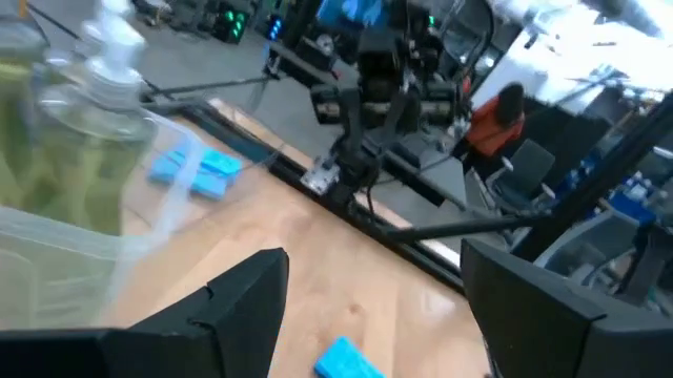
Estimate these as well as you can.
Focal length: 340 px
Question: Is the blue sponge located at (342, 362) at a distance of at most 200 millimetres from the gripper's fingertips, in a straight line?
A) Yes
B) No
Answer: B)

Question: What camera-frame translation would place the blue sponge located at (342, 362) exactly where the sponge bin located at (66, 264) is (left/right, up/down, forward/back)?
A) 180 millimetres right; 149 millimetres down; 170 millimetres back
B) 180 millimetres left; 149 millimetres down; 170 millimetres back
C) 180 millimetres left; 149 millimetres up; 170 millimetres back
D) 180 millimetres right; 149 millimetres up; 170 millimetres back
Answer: C)

